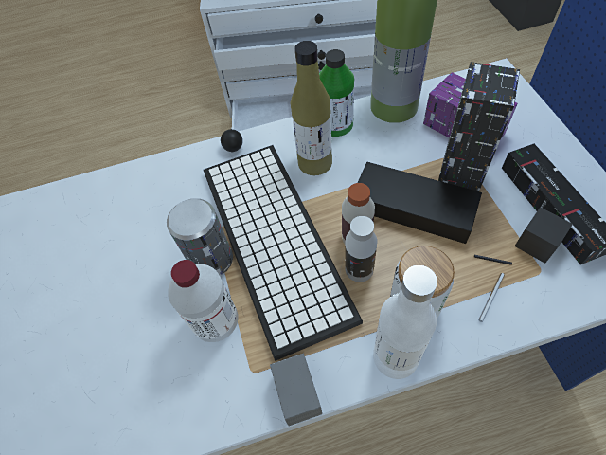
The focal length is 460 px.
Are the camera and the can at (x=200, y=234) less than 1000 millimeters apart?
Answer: Yes
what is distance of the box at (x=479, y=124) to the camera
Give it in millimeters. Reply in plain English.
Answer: About 608 millimeters.
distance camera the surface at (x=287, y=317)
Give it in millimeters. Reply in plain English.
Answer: It's 636 millimeters away.
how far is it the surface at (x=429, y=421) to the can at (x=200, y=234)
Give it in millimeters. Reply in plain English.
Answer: Roughly 921 millimeters.
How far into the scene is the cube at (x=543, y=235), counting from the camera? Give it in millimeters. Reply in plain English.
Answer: Maybe 637 millimeters.
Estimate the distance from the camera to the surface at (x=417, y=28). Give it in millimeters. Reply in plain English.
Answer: Roughly 678 millimeters from the viewpoint.
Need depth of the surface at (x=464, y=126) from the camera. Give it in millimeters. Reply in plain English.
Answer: Close to 619 millimeters.
